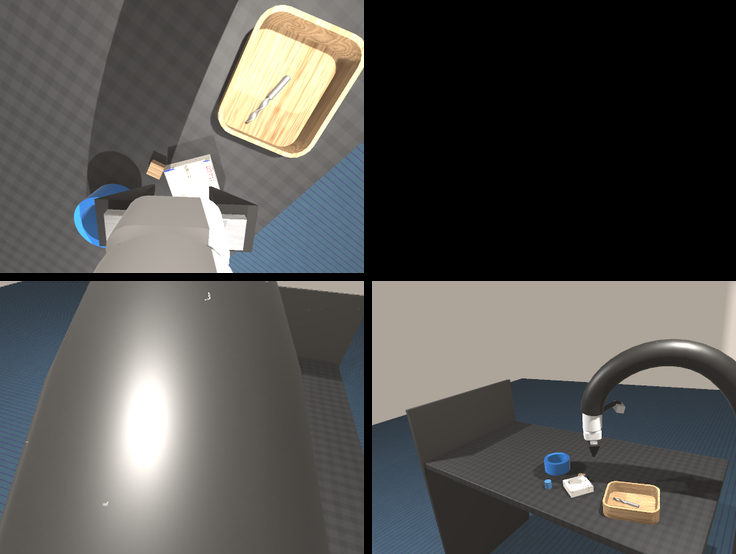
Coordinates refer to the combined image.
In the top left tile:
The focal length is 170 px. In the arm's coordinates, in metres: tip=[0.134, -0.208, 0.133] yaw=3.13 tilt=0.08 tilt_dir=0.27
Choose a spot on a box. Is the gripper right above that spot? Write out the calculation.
Box: pixel (191, 177)
Where the gripper would land: (194, 149)
Error right in the image ≈ 0.000 m
Error up in the image ≈ -0.042 m
Image right, in the arm's axes = (cos(yaw), sin(yaw)) = (cos(3.13), sin(3.13)) = (-1.000, 0.012)
Image up, in the arm's axes = (-sin(yaw), cos(yaw)) = (-0.012, -1.000)
Move = error right * image right + error up * image up = 0.000 * (-1.000, 0.012) + (-0.042) * (-0.012, -1.000) = (0.001, 0.042) m
Target = tip + move = (0.134, -0.208) + (0.001, 0.042) = (0.135, -0.166) m
Length of the move = sqrt(0.001^2 + 0.042^2) = 0.042 m
Lined up (within 0.02 m)? 0.042 >= 0.02, so no
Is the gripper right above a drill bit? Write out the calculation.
Drill bit: pixel (269, 97)
Where the gripper would land: (194, 149)
Error right in the image ≈ 0.111 m
Error up in the image ≈ 0.091 m
Image right, in the arm's axes = (cos(yaw), sin(yaw)) = (cos(3.13), sin(3.13)) = (-1.000, 0.012)
Image up, in the arm's axes = (-sin(yaw), cos(yaw)) = (-0.012, -1.000)
Move = error right * image right + error up * image up = 0.111 * (-1.000, 0.012) + 0.091 * (-0.012, -1.000) = (-0.112, -0.090) m
Target = tip + move = (0.134, -0.208) + (-0.112, -0.090) = (0.022, -0.298) m
Length of the move = sqrt((-0.112)^2 + (-0.090)^2) = 0.144 m
Lined up (within 0.02 m)? 0.144 >= 0.02, so no
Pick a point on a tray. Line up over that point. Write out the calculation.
Tray: pixel (309, 90)
Where the gripper would land: (194, 149)
Error right in the image ≈ 0.170 m
Error up in the image ≈ 0.104 m
Image right, in the arm's axes = (cos(yaw), sin(yaw)) = (cos(3.13), sin(3.13)) = (-1.000, 0.012)
Image up, in the arm's axes = (-sin(yaw), cos(yaw)) = (-0.012, -1.000)
Move = error right * image right + error up * image up = 0.170 * (-1.000, 0.012) + 0.104 * (-0.012, -1.000) = (-0.171, -0.102) m
Target = tip + move = (0.134, -0.208) + (-0.171, -0.102) = (-0.037, -0.310) m
Length of the move = sqrt((-0.171)^2 + (-0.102)^2) = 0.199 m
Lined up before moving (within 0.02 m)? 0.199 >= 0.02, so no
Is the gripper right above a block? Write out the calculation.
Block: pixel (155, 169)
Where the gripper would land: (194, 149)
Error right in the image ≈ -0.065 m
Error up in the image ≈ -0.038 m
Image right, in the arm's axes = (cos(yaw), sin(yaw)) = (cos(3.13), sin(3.13)) = (-1.000, 0.012)
Image up, in the arm's axes = (-sin(yaw), cos(yaw)) = (-0.012, -1.000)
Move = error right * image right + error up * image up = -0.065 * (-1.000, 0.012) + (-0.038) * (-0.012, -1.000) = (0.065, 0.037) m
Target = tip + move = (0.134, -0.208) + (0.065, 0.037) = (0.199, -0.171) m
Length of the move = sqrt(0.065^2 + 0.037^2) = 0.075 m
Lined up (within 0.02 m)? 0.075 >= 0.02, so no
